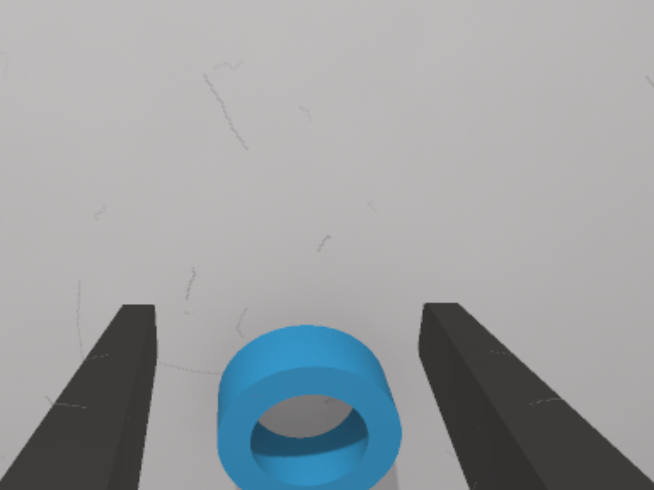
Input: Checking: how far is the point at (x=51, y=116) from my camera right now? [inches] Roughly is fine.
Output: Roughly 6 inches from the viewpoint.
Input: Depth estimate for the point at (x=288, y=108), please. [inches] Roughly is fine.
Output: Maybe 6 inches.
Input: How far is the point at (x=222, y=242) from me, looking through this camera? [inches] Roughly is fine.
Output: That's 7 inches.
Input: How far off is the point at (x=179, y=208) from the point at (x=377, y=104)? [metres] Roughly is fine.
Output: Roughly 0.06 metres in a straight line.
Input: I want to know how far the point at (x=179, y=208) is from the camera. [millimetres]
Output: 164 millimetres or so.
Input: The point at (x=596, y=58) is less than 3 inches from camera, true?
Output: Nope
